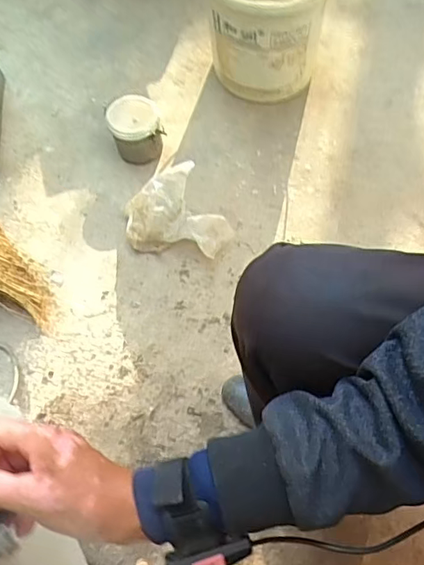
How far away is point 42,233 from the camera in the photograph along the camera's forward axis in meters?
1.08

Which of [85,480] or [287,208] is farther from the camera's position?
[287,208]

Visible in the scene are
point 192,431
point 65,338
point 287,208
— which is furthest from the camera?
point 287,208

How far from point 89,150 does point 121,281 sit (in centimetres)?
34.0

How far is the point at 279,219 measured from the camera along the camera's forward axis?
3.501 feet

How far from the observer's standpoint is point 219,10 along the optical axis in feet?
3.46

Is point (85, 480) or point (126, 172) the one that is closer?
point (85, 480)

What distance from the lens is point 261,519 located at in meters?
0.37

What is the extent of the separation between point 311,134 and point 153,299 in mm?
516

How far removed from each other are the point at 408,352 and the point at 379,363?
0.84 inches

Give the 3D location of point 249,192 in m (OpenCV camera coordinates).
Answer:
(0.082, -0.185, 1.116)

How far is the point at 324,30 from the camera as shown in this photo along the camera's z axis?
123.1 cm

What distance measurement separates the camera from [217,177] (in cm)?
111.7

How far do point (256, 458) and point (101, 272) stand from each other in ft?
2.35

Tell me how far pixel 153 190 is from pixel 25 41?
24.13 inches

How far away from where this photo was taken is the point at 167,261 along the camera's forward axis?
1.03 meters

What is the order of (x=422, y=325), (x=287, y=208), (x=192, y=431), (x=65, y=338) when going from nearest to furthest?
(x=422, y=325)
(x=192, y=431)
(x=65, y=338)
(x=287, y=208)

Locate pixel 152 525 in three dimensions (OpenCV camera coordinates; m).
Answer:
(-0.043, 0.178, 0.369)

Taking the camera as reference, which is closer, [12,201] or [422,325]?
[422,325]

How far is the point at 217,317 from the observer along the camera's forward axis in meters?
0.97

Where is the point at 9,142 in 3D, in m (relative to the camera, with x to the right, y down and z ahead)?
(-0.427, -0.292, 1.198)

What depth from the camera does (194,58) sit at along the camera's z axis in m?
1.29

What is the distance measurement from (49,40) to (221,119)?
0.47 meters
